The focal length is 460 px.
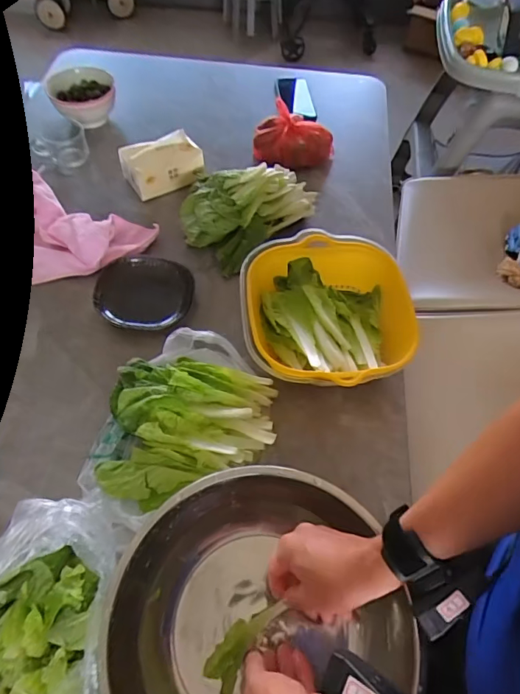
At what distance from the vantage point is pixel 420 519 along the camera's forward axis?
0.391 meters

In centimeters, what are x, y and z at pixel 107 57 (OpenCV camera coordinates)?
(-32.5, -61.6, 98.2)

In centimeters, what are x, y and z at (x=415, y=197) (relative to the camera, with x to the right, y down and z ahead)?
(46.1, -44.3, 137.4)

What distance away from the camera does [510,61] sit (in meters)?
1.216

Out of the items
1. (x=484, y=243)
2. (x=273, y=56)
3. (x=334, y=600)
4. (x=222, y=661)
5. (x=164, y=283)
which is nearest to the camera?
(x=334, y=600)

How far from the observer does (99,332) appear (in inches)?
27.31

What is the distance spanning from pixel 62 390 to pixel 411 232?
115.8 cm

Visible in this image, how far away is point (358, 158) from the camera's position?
0.962 m

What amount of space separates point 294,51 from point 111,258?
2.199 meters

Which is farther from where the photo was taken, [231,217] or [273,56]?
[273,56]

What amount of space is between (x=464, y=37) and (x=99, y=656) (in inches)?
60.73

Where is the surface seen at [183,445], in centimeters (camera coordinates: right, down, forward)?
(-9.3, 12.1, 56.7)

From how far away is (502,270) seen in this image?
1.160 m

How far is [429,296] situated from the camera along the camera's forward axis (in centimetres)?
111.4

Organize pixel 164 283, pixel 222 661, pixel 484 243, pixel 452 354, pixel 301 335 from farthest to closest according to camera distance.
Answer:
1. pixel 484 243
2. pixel 452 354
3. pixel 164 283
4. pixel 301 335
5. pixel 222 661

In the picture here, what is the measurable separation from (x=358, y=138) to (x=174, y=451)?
79.0 cm

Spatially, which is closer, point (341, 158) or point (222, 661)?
point (222, 661)

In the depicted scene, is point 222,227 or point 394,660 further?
point 222,227

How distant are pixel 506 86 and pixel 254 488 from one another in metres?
1.266

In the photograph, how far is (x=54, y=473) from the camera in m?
0.599

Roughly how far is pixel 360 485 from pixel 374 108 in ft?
2.817

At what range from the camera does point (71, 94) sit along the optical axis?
35.88 inches

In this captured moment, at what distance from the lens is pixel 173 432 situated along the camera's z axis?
1.901ft
